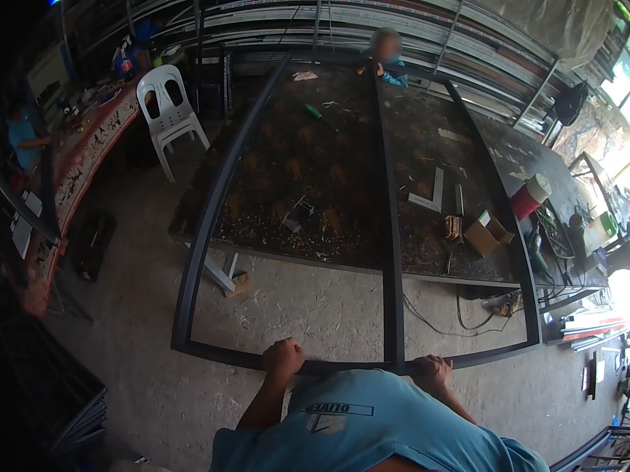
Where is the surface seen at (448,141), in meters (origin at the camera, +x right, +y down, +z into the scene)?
(0.642, -0.471, 0.994)

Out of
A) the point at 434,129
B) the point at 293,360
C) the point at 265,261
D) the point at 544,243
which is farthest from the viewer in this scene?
the point at 265,261

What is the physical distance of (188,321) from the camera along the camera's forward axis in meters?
0.565

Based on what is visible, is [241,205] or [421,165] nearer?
[241,205]

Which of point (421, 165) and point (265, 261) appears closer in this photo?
point (421, 165)

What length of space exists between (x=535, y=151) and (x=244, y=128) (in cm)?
177.9

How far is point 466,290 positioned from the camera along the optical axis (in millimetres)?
1386

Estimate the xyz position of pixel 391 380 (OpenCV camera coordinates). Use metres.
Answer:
(0.124, 0.254, 0.353)

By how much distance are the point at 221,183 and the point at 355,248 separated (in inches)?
18.85

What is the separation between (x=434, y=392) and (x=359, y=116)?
43.14 inches

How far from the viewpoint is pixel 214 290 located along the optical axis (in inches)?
52.42

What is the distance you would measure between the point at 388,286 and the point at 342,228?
8.79 inches

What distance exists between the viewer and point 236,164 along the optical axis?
82.8 cm

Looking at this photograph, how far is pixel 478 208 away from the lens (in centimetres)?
79.8

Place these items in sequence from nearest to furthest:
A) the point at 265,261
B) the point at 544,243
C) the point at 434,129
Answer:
the point at 544,243
the point at 434,129
the point at 265,261

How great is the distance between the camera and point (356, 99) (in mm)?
1077

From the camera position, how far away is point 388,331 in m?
0.578

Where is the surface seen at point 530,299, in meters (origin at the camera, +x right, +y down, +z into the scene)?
(0.767, 0.242, 0.599)

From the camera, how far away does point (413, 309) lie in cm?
134.2

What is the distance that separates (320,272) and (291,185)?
2.452ft

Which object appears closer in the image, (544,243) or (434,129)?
(544,243)

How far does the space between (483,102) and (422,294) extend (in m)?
1.884

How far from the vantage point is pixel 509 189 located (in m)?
0.828
